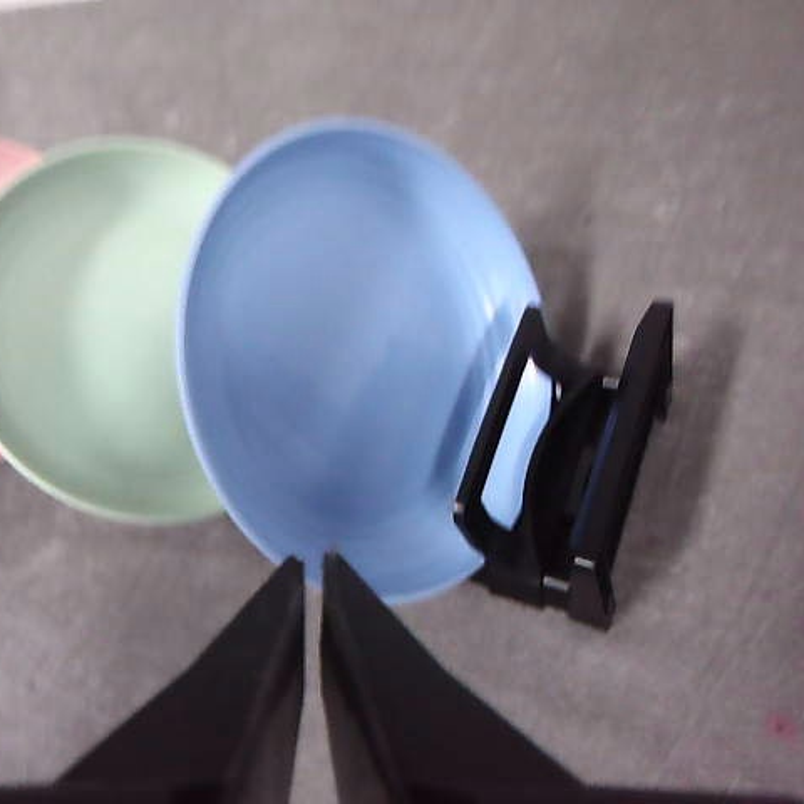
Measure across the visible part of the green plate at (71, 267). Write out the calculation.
Real size ~ 18.0 cm
Edge pixels: (80, 508), (91, 143)
Size in the image = sqrt((91 - 80)**2 + (508 - 143)**2) = 365 px
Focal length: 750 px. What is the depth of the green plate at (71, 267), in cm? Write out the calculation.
Distance from the camera = focal length * real size / size in the image = 750 * 18.0 / 365 = 37.0 cm
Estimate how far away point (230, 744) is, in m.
0.072
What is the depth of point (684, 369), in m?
0.369
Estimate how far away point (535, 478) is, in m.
0.336
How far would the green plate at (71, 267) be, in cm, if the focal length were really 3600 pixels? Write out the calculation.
Distance from the camera = focal length * real size / size in the image = 3600 * 18.0 / 365 = 177.5 cm
